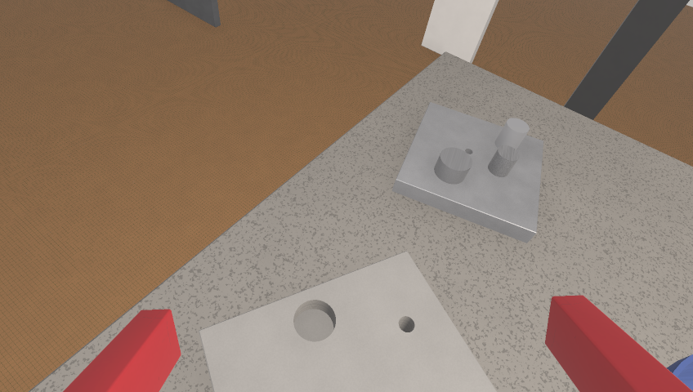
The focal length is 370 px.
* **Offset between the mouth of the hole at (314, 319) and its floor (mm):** 13 mm
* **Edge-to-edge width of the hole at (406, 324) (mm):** 9 mm
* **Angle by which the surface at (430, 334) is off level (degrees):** 0 deg
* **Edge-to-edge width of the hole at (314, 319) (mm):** 23 mm
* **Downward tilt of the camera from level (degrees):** 50 deg
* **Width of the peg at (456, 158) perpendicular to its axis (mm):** 29 mm
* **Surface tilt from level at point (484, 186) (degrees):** 0 deg
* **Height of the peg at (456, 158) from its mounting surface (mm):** 17 mm
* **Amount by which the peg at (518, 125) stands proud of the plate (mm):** 26 mm
